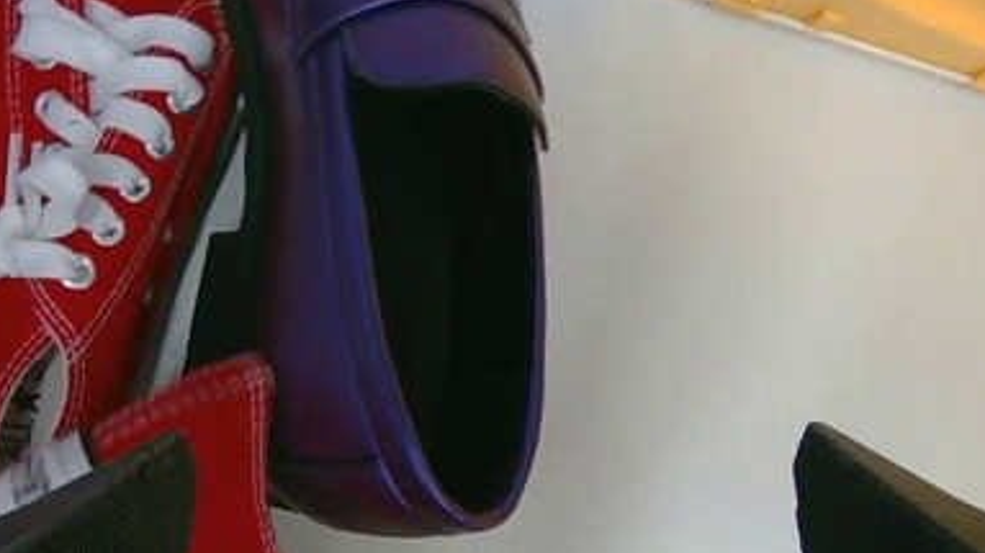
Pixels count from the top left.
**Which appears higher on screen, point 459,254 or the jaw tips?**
point 459,254

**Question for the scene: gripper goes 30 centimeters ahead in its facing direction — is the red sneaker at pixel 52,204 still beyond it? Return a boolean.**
false

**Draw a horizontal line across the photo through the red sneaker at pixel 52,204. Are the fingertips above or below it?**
below

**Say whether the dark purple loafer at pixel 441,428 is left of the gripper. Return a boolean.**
true

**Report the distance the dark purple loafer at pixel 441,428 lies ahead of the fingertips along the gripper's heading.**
8.5 centimeters

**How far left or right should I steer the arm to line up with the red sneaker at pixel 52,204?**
left by 11.9 centimeters

